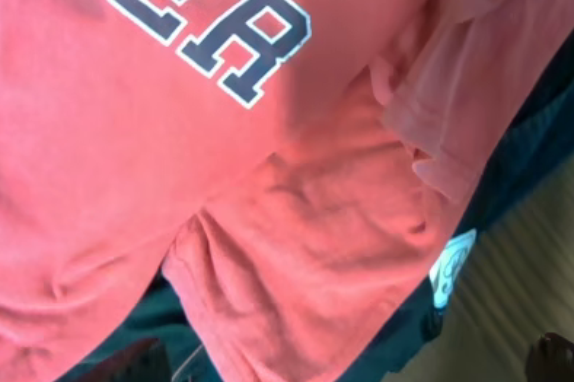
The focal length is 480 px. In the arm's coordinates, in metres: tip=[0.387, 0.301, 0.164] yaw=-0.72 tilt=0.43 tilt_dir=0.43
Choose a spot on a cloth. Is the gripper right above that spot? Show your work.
Cloth: at (303, 252)
Going straight down, the gripper lands at: (297, 248)
Offset right in the image ≈ 0.003 m
Offset up in the image ≈ -0.002 m
Image right, in the arm's axes = (cos(yaw), sin(yaw)) = (cos(-0.72), sin(-0.72)) = (0.752, -0.659)
Image up, in the arm's axes = (-sin(yaw), cos(yaw)) = (0.659, 0.752)
Move = offset right × image right + offset up × image up = 0.003 × (0.752, -0.659) + (-0.002) × (0.659, 0.752) = (0.001, -0.003) m
Target = tip + move = (0.387, 0.301) + (0.001, -0.003) = (0.388, 0.298) m
Length of the move = √(0.001² + (-0.003)²) = 0.003 m
Lined up (within 0.02 m)? 0.003 < 0.02, so yes
